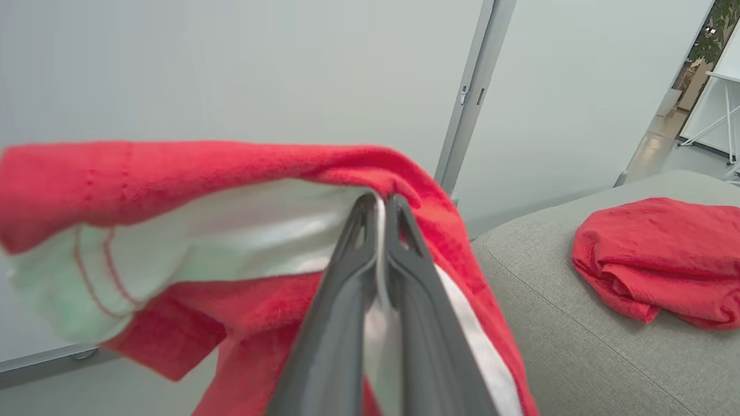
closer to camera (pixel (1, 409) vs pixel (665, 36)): pixel (1, 409)
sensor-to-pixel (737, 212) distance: 39.9 centimeters
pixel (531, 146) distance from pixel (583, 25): 29.9 centimeters
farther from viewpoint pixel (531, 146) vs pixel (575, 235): pixel (531, 146)
